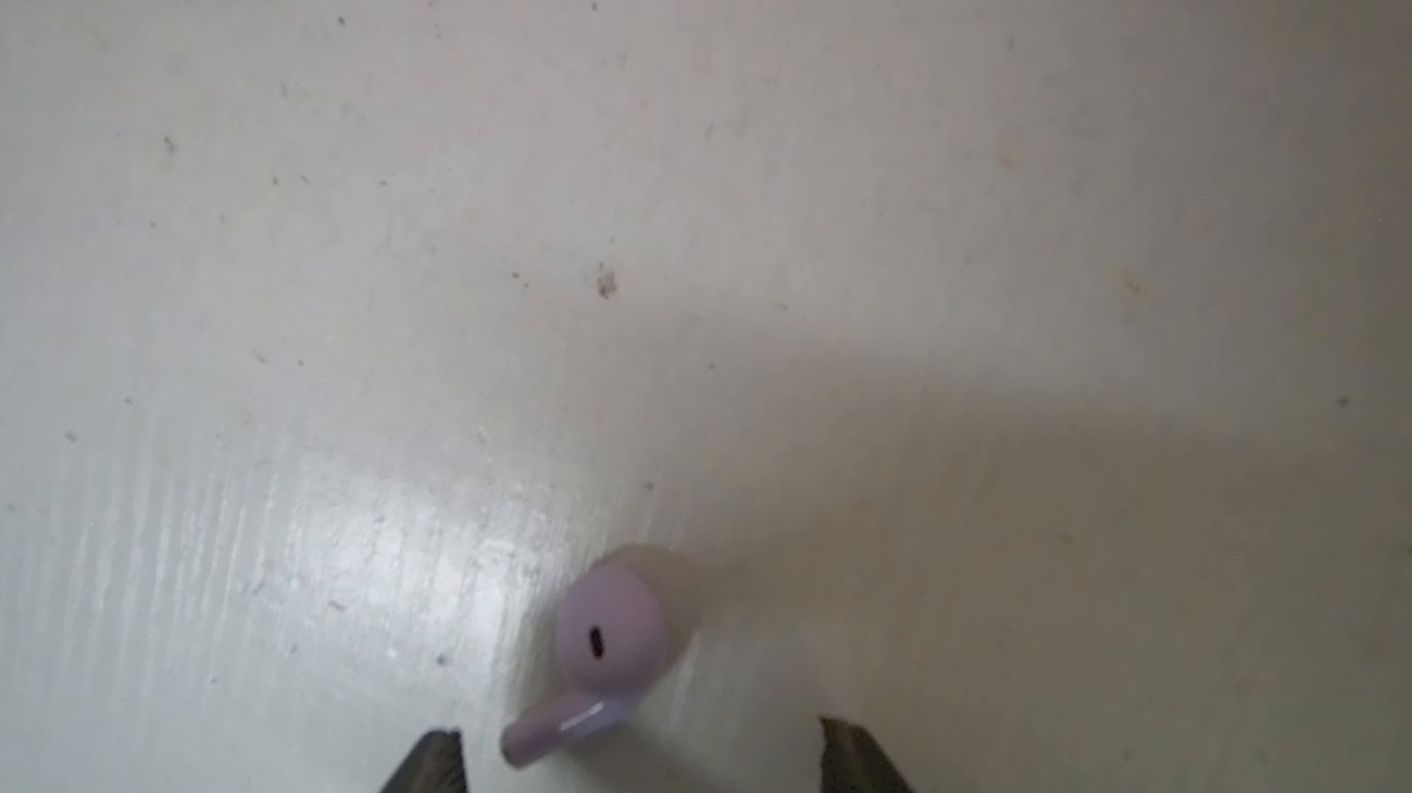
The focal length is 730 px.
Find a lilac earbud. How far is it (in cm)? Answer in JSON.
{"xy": [612, 625], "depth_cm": 10.4}
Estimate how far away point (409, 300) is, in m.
0.107
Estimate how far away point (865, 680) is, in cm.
10.2
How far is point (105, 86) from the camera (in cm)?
11.3
